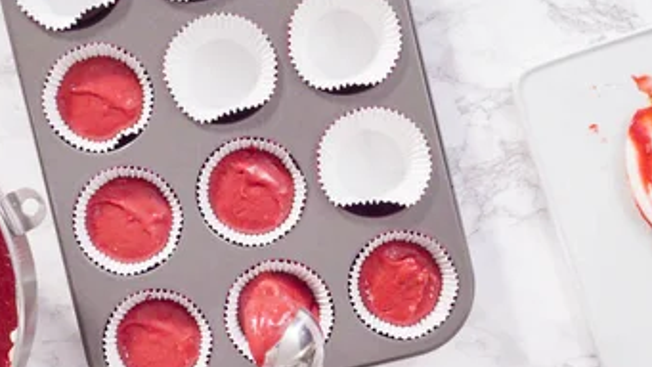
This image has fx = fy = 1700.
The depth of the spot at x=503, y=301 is 1.09m.
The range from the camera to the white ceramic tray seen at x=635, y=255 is 1.09m.
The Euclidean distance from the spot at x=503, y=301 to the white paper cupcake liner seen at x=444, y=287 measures 0.08m.
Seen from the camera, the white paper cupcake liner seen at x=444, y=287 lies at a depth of 1.03m.
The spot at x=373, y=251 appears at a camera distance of 1.04m.
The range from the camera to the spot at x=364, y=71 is 1.05m.
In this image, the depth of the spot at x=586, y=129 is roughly 1.09m.
